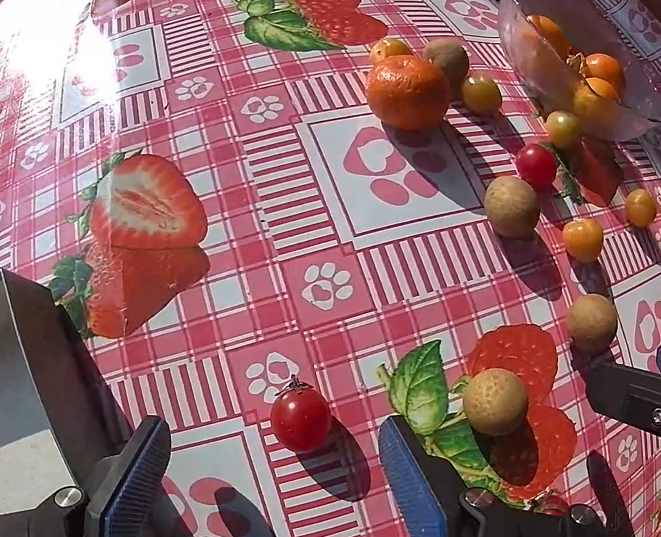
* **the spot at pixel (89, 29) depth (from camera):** 19.5 centimetres
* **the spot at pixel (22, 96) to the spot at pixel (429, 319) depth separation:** 2.8 centimetres
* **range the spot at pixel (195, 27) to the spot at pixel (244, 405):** 22.0 centimetres
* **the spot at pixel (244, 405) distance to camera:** 12.9 centimetres
